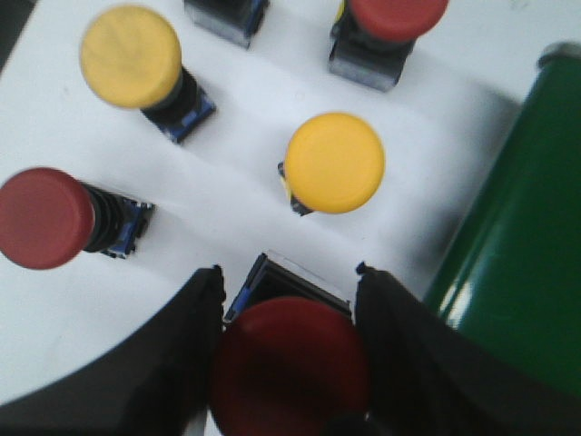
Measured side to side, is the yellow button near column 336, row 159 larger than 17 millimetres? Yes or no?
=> yes
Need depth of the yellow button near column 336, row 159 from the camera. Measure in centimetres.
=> ~16.7 centimetres
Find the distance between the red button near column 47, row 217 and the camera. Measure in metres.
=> ~0.167 metres
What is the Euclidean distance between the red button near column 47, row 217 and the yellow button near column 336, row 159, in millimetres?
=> ~110 millimetres
